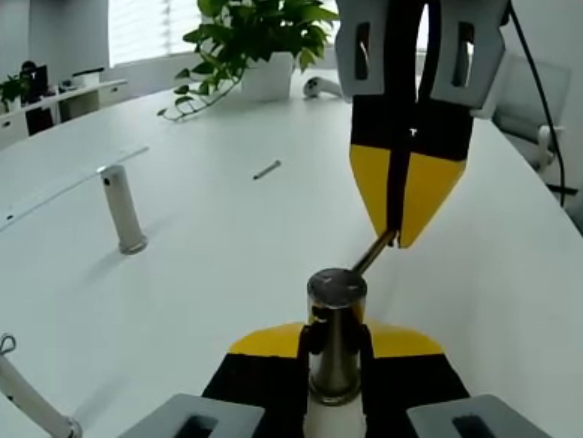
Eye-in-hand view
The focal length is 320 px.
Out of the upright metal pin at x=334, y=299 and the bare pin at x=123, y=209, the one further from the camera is the bare pin.
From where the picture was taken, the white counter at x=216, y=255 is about 0.223 meters away.
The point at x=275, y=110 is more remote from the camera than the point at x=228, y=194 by 0.364 meters.
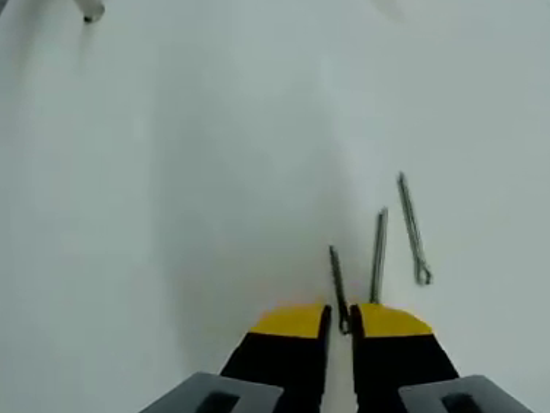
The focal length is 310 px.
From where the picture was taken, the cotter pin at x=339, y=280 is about 0.127 meters away.
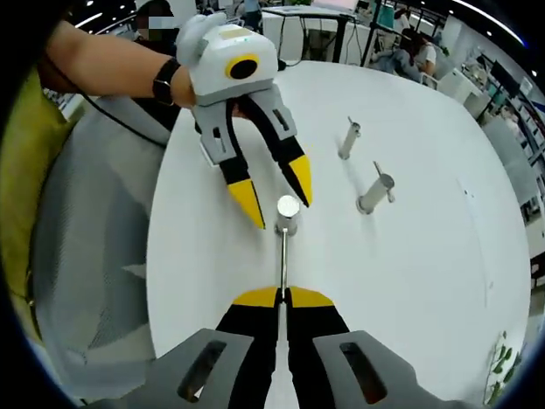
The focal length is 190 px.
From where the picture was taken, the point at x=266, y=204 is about 0.230 meters away.
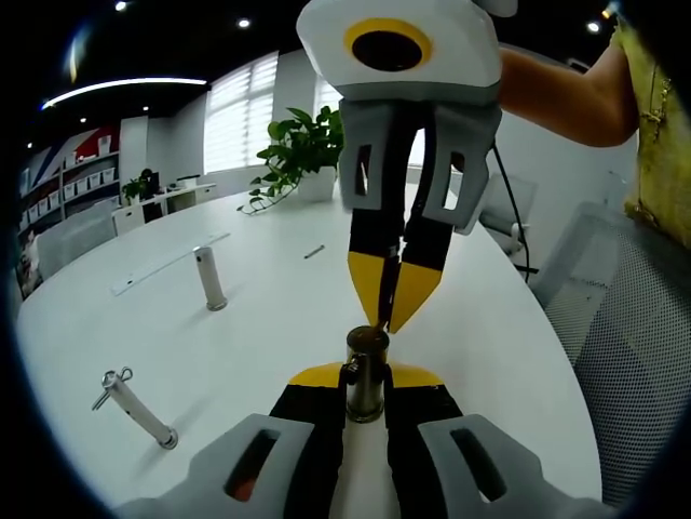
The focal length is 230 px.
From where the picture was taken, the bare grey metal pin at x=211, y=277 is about 0.193 meters away.
